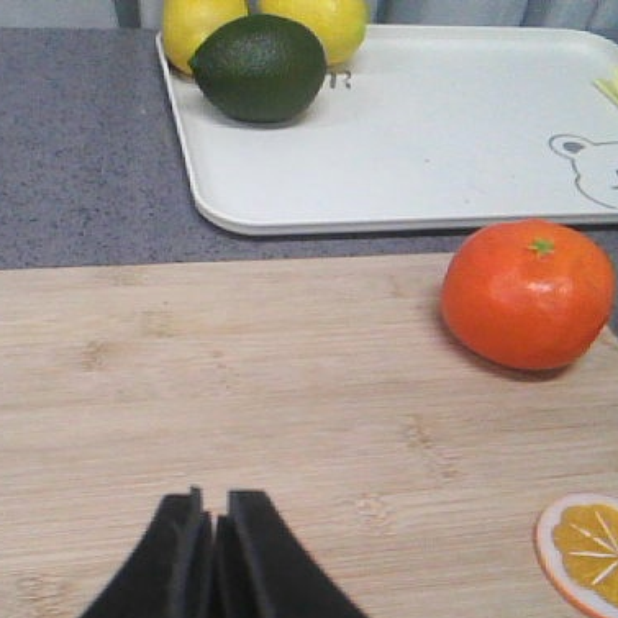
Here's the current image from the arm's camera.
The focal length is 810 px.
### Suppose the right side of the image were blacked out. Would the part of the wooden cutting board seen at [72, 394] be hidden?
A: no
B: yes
A

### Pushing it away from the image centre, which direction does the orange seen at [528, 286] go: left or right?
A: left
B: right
B

